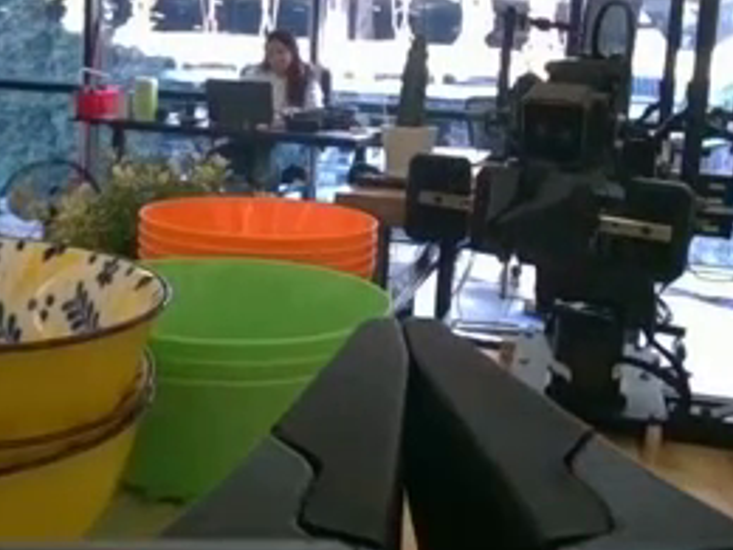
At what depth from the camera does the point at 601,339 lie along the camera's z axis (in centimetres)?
74.4

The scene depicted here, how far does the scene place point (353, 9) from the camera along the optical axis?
13.891 ft

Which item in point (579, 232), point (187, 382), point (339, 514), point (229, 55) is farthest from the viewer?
point (229, 55)

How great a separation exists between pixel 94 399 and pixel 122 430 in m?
0.016

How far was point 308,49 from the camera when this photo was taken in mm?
4330

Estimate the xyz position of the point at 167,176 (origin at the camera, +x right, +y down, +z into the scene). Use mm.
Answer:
(-122, -61, 553)

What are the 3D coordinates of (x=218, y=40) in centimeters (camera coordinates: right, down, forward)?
(-73.8, -116.3, 443.5)

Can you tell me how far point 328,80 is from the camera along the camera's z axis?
432.1cm

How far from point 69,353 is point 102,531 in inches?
4.20

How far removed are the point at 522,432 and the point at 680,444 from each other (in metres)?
0.715

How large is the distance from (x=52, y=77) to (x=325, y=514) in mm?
4993

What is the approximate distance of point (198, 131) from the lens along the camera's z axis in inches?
177.29

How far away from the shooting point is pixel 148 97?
454.2 centimetres

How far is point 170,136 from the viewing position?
460.0 cm

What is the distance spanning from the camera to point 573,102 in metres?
0.605

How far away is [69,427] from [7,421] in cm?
1.7

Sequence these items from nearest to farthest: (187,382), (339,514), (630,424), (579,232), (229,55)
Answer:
1. (339,514)
2. (187,382)
3. (579,232)
4. (630,424)
5. (229,55)

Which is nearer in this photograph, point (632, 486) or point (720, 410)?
point (632, 486)

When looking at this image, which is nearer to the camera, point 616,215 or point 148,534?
point 148,534

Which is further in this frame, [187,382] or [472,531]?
[187,382]

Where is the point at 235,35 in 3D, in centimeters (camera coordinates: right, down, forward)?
(-64.9, -118.3, 440.7)

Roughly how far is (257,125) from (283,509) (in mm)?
4290

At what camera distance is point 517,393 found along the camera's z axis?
85 millimetres
